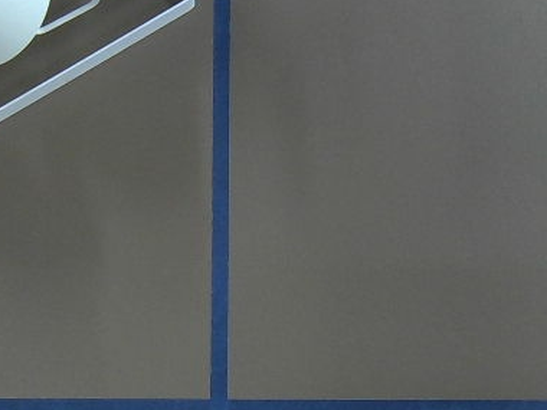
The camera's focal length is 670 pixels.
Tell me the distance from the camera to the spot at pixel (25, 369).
~36.8 centimetres.
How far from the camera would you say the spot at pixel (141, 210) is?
~38.7 centimetres.
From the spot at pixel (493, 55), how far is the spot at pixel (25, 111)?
~28.0 centimetres.
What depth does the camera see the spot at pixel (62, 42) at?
~39.6 centimetres.
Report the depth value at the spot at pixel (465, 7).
~42.1 centimetres.
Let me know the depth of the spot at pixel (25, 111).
~38.9 centimetres.
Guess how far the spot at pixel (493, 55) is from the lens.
~41.9 centimetres.
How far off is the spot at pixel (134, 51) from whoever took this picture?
~40.0 centimetres.
